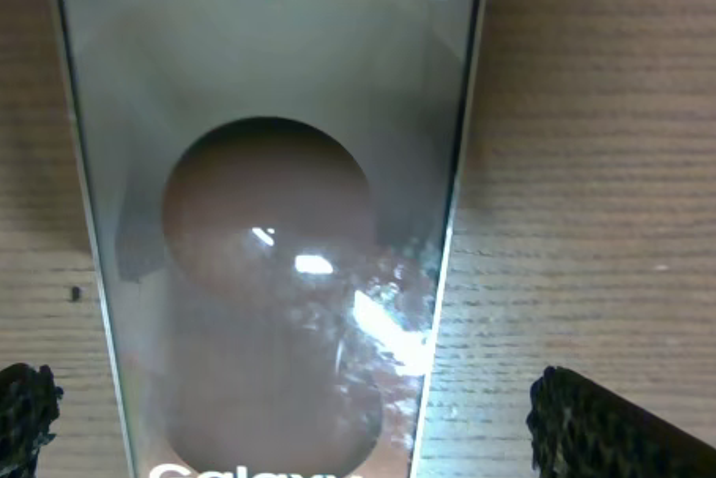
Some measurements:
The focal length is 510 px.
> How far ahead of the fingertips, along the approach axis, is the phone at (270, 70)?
2.6 cm
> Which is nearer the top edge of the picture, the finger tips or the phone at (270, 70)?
the phone at (270, 70)
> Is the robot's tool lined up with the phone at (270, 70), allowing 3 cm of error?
nope
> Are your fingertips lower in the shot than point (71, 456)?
nope
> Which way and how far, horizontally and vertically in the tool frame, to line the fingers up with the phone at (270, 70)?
left 0.4 cm, up 5.4 cm
